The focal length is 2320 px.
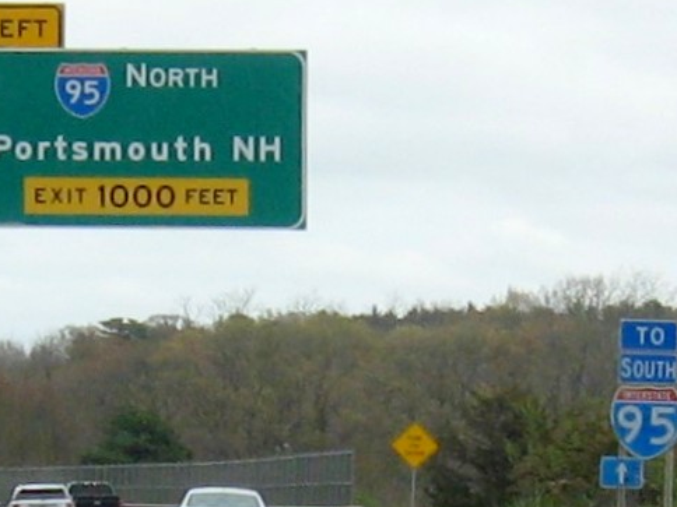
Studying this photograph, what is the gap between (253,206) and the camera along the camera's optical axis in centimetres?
3152

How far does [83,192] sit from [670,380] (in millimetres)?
9487

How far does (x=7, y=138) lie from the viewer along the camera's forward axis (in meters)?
31.6

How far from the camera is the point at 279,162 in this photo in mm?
31681

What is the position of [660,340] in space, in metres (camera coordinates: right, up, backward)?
(3.53, -0.95, -25.81)

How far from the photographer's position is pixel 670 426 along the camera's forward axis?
25240 millimetres

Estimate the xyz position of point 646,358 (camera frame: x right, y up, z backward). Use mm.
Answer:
(3354, -1145, -25625)

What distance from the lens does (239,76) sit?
31922mm

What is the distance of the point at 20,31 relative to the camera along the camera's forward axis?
104 ft

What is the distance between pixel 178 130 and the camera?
31525 millimetres

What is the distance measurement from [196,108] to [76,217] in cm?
222

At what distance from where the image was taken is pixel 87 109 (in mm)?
31610

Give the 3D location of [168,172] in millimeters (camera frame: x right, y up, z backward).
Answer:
(-2297, 1099, -31353)

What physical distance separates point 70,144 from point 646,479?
3177 cm

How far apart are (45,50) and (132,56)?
1.20 metres

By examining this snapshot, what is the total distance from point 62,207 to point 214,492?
26.0ft

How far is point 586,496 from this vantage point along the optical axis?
71.0 meters
